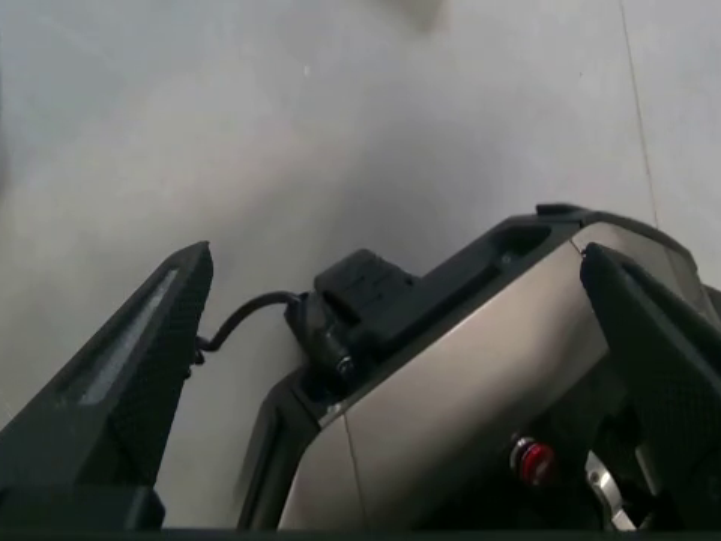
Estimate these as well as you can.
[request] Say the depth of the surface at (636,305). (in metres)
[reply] About 0.140 metres.
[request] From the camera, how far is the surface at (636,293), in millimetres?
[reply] Somewhere near 143 millimetres.
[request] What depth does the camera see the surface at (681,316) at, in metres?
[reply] Depth: 0.131 metres.
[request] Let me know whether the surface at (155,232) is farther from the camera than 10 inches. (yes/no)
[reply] yes
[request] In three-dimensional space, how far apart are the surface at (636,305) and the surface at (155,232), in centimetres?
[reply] My estimate is 38.5 centimetres.
